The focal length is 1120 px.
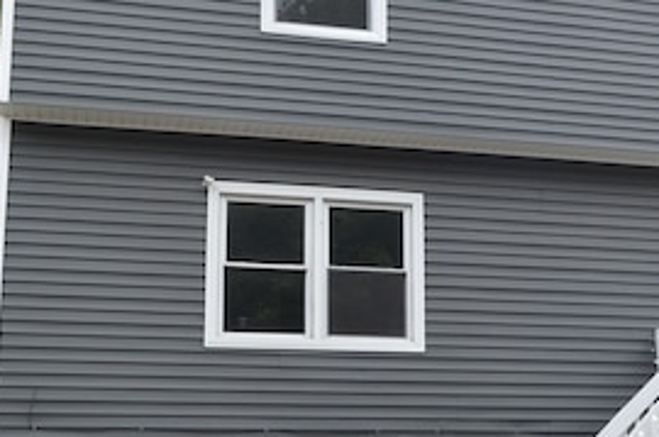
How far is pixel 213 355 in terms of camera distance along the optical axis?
374 inches

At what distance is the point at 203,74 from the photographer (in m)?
9.92

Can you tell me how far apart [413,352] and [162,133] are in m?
2.90

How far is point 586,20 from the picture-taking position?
10879 mm

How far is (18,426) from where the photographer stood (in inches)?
355

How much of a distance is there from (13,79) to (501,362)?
4825 millimetres

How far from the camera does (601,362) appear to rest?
33.2ft

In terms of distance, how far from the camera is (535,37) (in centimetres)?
1071

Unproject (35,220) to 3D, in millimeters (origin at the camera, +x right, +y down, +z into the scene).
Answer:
(-2426, 31, 9506)

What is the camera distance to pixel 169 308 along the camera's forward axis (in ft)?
31.2

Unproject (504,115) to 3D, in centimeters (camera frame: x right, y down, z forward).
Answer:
(163, -95, 1037)

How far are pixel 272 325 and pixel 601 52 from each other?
13.7 feet

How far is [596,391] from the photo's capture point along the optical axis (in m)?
10.0

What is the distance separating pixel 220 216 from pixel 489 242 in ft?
8.08

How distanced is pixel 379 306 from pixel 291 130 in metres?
1.73

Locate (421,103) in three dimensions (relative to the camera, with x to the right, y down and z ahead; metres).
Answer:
(0.84, -1.04, 10.24)

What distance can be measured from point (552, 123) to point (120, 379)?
4.56 meters

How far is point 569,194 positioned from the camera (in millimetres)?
10539
